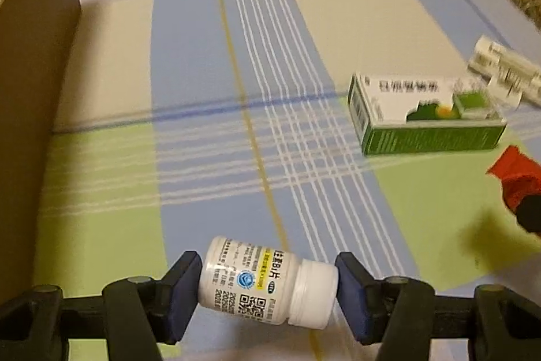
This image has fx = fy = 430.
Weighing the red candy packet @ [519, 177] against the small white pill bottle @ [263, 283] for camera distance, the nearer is the small white pill bottle.
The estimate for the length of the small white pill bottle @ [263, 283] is 4.2 cm.
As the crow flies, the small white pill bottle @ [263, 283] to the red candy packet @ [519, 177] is 12.3 cm.
